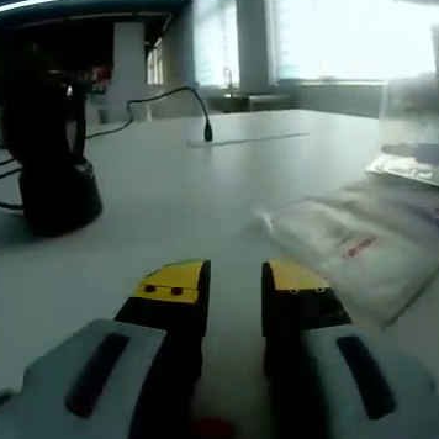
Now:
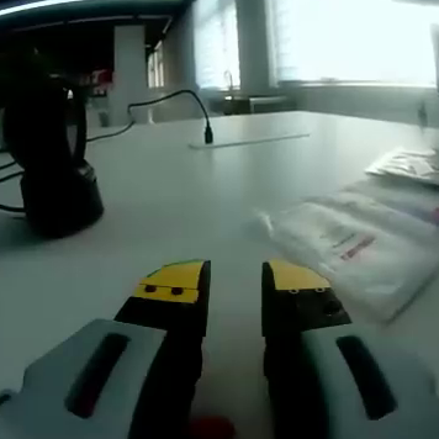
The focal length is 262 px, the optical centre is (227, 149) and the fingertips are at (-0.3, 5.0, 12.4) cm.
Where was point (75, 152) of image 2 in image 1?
[74, 149]
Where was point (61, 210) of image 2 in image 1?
[59, 207]
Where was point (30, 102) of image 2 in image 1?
[32, 98]
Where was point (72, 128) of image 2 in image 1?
[71, 125]
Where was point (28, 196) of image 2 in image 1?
[27, 193]
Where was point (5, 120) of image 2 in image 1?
[4, 116]
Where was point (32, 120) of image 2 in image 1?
[34, 116]
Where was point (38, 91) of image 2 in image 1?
[39, 88]
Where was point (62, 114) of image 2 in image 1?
[62, 110]
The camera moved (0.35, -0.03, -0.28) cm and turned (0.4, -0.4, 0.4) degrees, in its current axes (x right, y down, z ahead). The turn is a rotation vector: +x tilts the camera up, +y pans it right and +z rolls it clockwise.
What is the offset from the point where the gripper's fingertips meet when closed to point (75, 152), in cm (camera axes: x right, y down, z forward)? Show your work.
Same point in image 1: (74, 149)
Lens distortion: too large to triangulate
Depth: about 20.9 cm
Right of the camera: about -13.8 cm
Down from the camera: about 0.2 cm
From the fingertips = (right, down, depth) - fingertips = (-13.8, 0.2, 20.9) - (-0.3, 5.0, 12.4) = (-13.5, -4.8, 8.5) cm
Would the fingertips close on that exact spot? no
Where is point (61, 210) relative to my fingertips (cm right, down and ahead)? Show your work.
Same point in image 1: (59, 207)
Lens distortion: too large to triangulate
Depth: about 18.8 cm
Right of the camera: about -14.4 cm
Down from the camera: about 5.2 cm
From the fingertips = (right, down, depth) - fingertips = (-14.4, 5.2, 18.8) - (-0.3, 5.0, 12.4) = (-14.1, 0.2, 6.4) cm
Would the fingertips close on that exact spot? no
